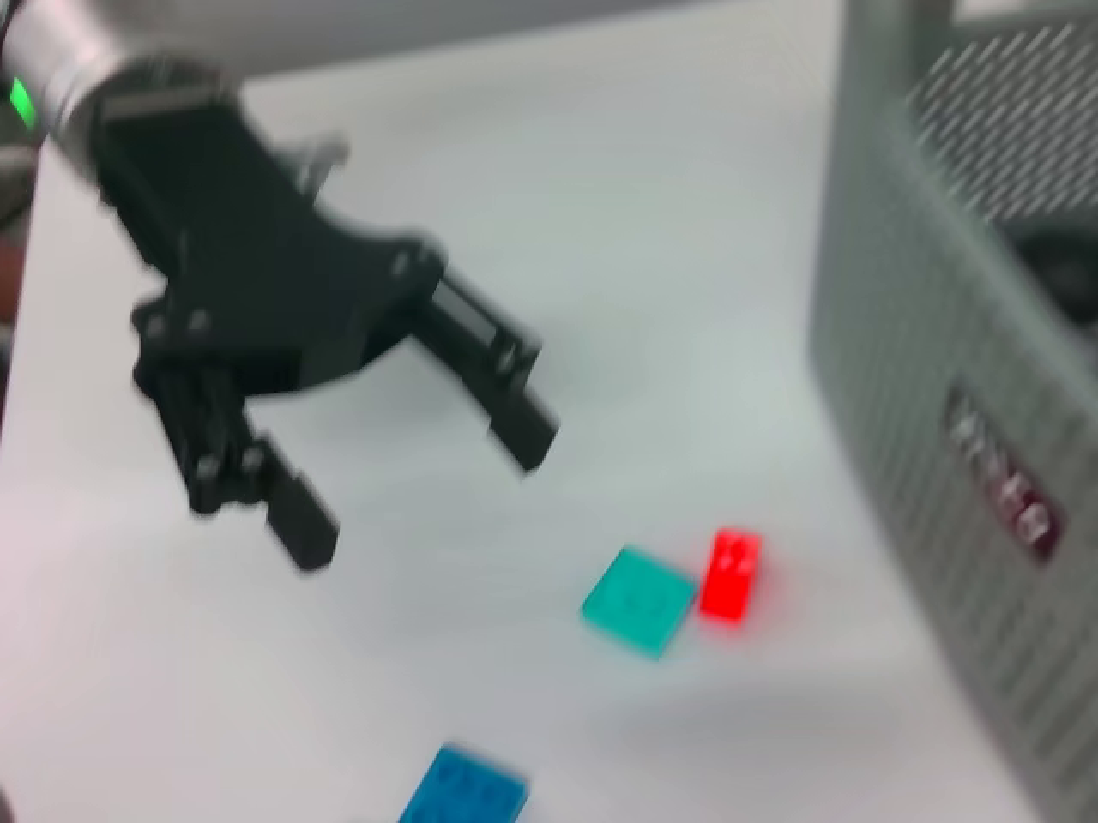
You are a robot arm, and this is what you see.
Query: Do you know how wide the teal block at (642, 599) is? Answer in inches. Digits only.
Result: 1.2
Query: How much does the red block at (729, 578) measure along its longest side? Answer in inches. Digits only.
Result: 1.2
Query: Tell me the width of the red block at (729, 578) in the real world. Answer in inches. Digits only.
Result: 0.6
